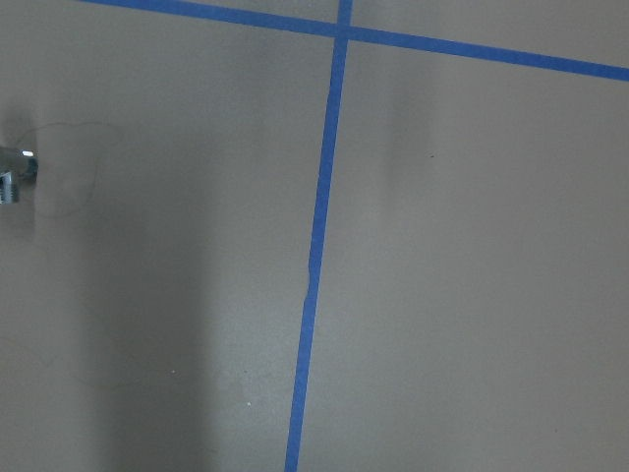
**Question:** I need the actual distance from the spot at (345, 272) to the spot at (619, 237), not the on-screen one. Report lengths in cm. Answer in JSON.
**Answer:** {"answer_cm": 23.2}

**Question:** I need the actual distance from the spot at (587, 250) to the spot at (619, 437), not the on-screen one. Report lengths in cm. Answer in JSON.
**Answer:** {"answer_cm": 16.8}

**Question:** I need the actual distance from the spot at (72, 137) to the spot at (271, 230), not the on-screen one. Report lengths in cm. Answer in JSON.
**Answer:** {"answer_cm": 16.2}

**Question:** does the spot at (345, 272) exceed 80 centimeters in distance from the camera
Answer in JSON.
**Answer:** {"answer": false}

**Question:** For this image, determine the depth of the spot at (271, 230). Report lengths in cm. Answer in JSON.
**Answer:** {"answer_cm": 35.1}

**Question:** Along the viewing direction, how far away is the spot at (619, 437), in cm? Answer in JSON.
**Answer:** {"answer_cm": 39.1}

